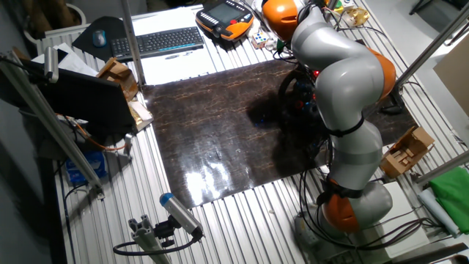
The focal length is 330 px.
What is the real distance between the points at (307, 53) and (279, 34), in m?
0.212
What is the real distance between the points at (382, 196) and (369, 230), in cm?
10.6
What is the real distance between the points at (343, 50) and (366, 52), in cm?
6.3
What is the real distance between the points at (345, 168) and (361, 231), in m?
0.201
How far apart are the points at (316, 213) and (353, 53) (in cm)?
57.8
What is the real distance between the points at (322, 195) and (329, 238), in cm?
24.0
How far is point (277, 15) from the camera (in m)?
1.074
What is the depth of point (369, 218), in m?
0.955
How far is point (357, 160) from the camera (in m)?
0.907
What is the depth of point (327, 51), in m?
0.937
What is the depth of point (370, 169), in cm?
91.7
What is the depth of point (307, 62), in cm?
98.1
